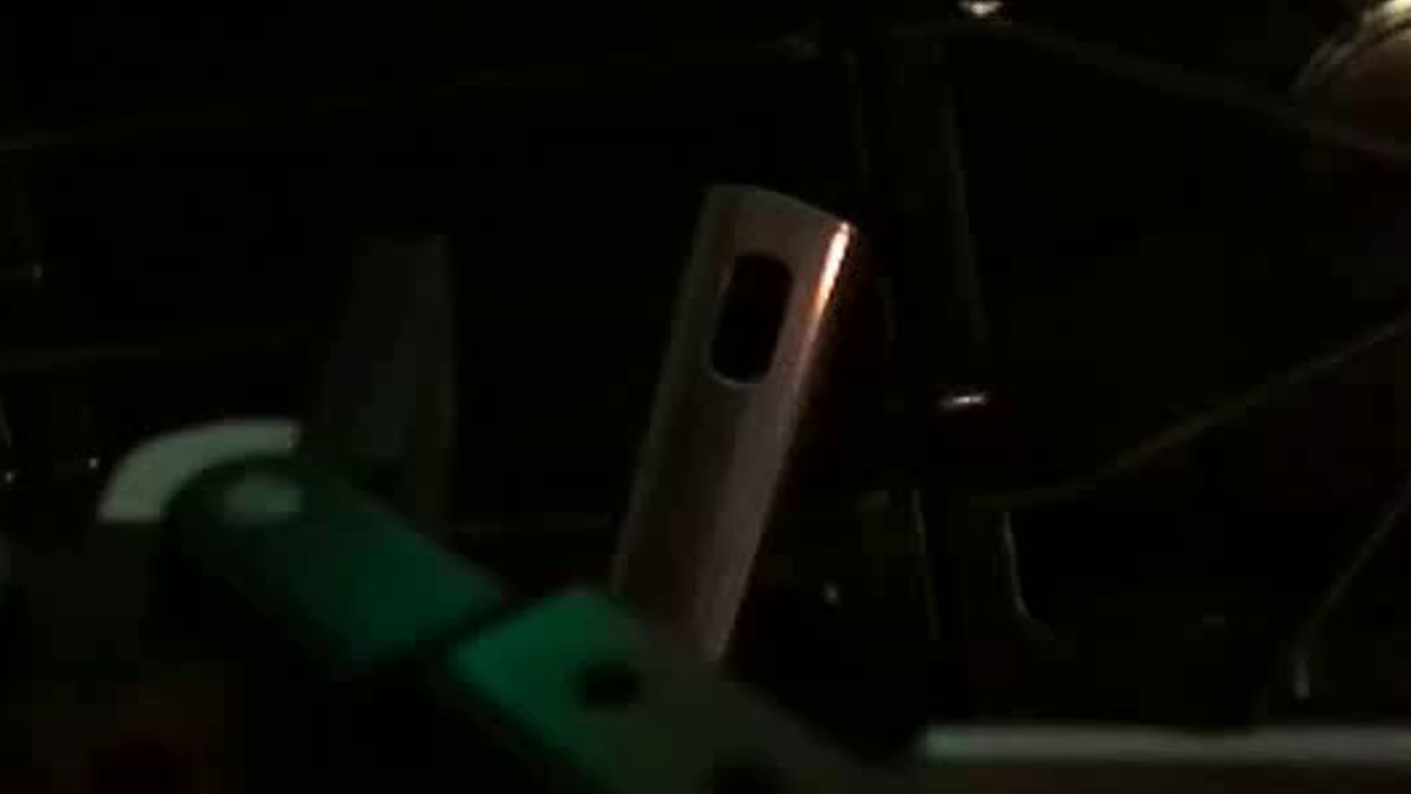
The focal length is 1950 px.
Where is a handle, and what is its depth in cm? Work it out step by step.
Pixel: (768, 243)
Edges: (653, 400), (794, 441)
Apparent size = √((794 - 653)² + (441 - 400)²) = 147 px
Physical size ≈ 2.4 cm
Depth = focal length · physical size / apparent size = 1950 · 2.4 / 147 = 31.8 cm
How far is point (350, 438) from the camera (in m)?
0.127
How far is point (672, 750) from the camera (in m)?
0.088
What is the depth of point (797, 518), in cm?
43.4
